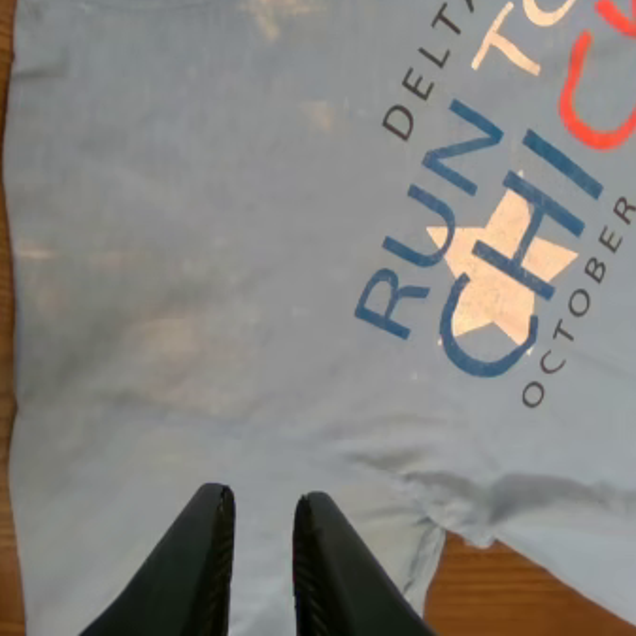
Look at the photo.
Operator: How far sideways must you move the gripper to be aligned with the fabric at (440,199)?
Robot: right: 7.8 centimetres
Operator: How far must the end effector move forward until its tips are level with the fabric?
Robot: 19.8 centimetres
